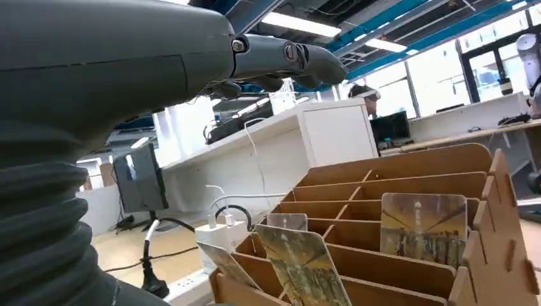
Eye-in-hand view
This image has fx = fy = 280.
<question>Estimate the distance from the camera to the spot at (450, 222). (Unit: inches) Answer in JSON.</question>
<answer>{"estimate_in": 6.9}</answer>
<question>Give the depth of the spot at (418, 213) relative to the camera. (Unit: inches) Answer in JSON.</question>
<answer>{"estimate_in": 7.7}</answer>
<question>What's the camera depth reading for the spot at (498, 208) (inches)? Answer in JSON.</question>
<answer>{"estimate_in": 7.4}</answer>
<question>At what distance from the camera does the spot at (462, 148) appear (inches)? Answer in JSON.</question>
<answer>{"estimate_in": 9.4}</answer>
